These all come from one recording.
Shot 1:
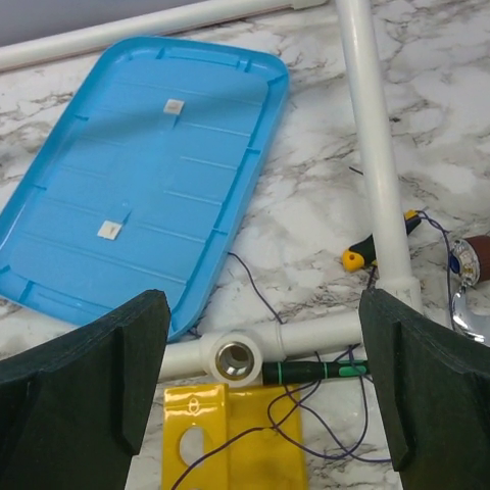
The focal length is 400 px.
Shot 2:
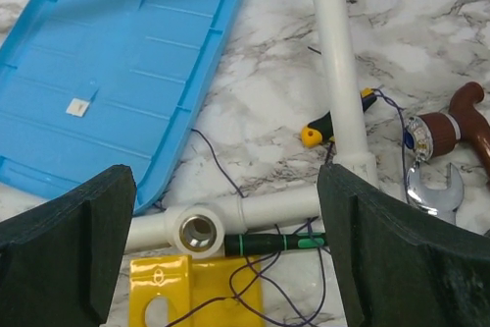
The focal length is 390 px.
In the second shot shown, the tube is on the right.
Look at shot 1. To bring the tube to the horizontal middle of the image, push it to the left.
